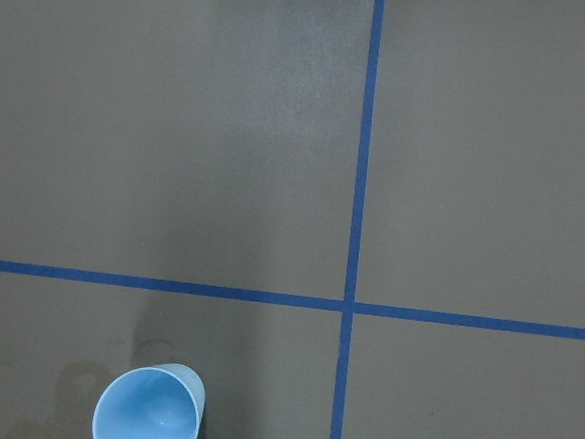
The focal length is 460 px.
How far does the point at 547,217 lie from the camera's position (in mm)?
437

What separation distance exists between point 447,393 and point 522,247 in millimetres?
151

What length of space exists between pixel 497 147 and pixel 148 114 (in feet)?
1.110

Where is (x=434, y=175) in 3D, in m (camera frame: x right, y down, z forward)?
(0.135, -0.042, 0.441)

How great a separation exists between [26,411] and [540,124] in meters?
0.546

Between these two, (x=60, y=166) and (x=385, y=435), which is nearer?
(x=385, y=435)

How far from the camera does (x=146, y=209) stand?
1.425 feet

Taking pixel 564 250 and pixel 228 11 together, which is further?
pixel 228 11

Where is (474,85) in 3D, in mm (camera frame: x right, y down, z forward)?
(178, -131, 453)

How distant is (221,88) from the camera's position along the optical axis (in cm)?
45.1

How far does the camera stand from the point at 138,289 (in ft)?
1.393

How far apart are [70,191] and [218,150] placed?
146 millimetres

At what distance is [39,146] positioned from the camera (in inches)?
17.40

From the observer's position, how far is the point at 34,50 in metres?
0.455

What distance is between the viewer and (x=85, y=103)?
0.448 m

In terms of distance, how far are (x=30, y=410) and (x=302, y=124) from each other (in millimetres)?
359

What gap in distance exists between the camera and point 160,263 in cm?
42.8

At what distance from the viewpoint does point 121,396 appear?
0.366m

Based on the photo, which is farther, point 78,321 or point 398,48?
point 398,48

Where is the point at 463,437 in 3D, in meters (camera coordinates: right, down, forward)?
(0.150, 0.192, 0.411)

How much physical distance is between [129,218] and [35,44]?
0.205 metres
